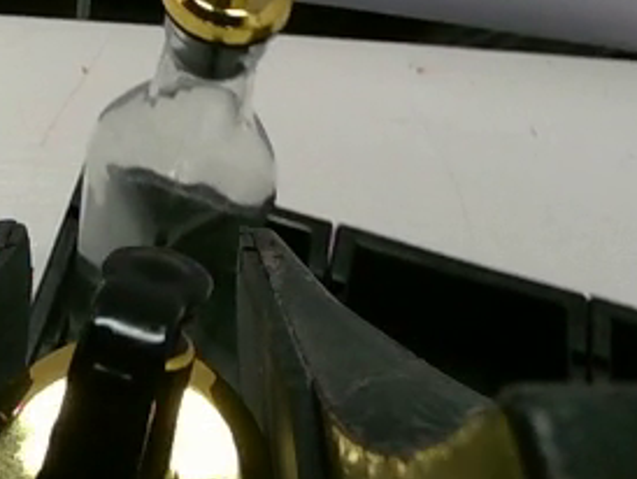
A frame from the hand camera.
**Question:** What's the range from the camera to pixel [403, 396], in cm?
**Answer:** 8.2

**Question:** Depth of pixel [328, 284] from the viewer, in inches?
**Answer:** 16.5

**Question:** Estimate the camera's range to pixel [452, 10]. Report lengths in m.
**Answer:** 0.646

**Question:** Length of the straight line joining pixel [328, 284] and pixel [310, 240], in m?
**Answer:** 0.022

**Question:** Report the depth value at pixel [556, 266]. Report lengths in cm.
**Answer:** 55.9

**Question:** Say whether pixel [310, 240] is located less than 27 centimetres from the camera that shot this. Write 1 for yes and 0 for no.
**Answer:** 0

